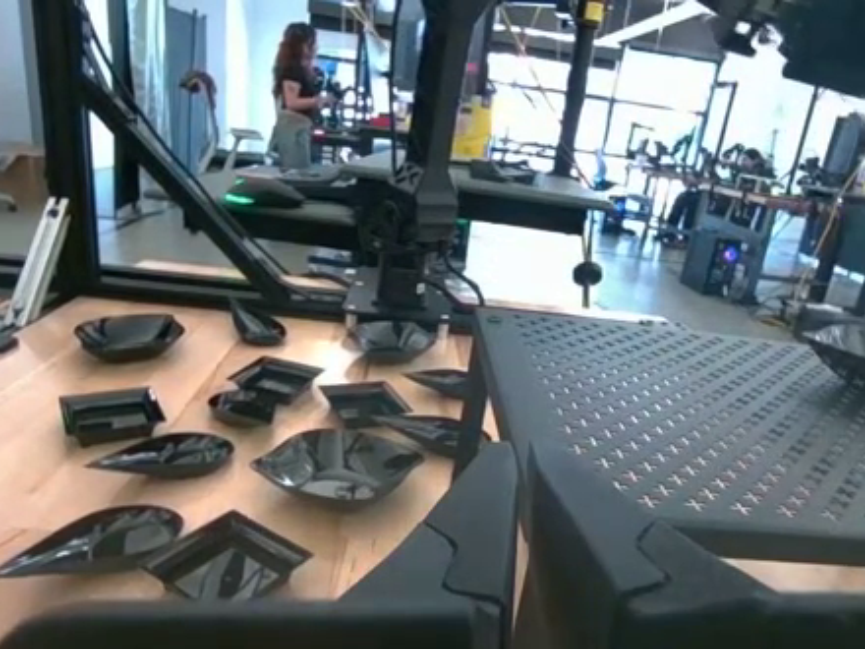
[request] With the square plate located at 234,559 as the reference, is the black teardrop plate located at 103,543 to its left or right in the image?
[reply] left
[request] To increase the distance from the square plate located at 234,559, which vertical direction in the image should the gripper take?
[reply] up
[request] fingertips short of the square plate located at 234,559 after moving the gripper 300 millimeters forward?
[reply] no
